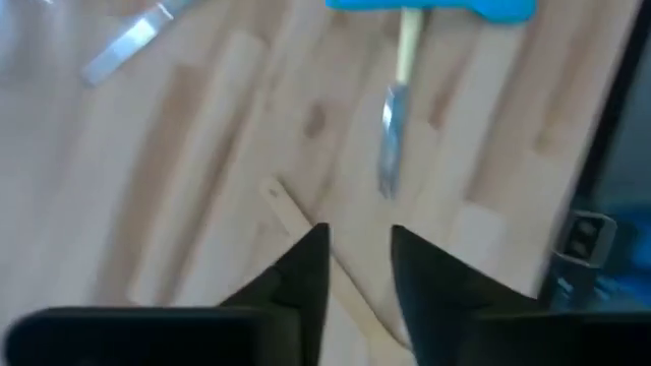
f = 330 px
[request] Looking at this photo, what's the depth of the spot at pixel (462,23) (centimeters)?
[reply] 32.1 centimeters
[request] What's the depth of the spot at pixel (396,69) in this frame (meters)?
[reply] 0.320 meters
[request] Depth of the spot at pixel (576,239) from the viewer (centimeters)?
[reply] 28.6 centimeters
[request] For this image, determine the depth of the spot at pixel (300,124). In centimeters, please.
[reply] 31.9 centimeters
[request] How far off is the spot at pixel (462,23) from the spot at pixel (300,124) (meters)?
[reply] 0.187 meters
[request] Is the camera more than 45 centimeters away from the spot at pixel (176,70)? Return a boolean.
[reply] false
